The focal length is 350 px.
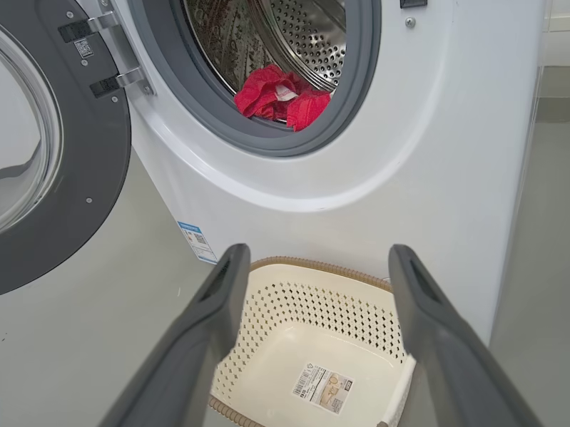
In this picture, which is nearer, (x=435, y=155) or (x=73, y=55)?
(x=435, y=155)

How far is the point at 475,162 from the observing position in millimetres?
317

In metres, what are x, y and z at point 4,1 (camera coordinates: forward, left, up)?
(0.399, 0.323, 0.244)

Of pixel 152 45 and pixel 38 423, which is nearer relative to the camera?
pixel 152 45

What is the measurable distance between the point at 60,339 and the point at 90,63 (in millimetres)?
591

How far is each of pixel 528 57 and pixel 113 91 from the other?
50.9 cm

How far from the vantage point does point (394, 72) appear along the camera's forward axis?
1.058ft

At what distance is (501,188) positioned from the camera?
0.318m

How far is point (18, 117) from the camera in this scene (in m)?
0.446

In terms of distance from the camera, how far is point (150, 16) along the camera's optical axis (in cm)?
46.2

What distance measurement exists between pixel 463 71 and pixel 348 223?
240 mm

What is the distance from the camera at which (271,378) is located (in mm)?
553

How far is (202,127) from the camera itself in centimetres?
53.5

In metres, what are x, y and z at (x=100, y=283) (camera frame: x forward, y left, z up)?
(0.889, 0.448, -0.170)

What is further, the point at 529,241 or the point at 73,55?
the point at 529,241

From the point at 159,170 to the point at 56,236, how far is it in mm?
196

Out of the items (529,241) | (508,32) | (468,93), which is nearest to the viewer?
(508,32)

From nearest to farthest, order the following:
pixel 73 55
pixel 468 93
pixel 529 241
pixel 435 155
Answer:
pixel 468 93 < pixel 435 155 < pixel 73 55 < pixel 529 241

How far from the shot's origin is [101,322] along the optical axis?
776mm

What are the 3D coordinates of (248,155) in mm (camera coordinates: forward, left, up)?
(519, 52, 86)

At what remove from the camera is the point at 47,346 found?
76.6 centimetres

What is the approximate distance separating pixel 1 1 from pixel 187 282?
1.877 feet

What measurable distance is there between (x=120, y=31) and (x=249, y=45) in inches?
8.38
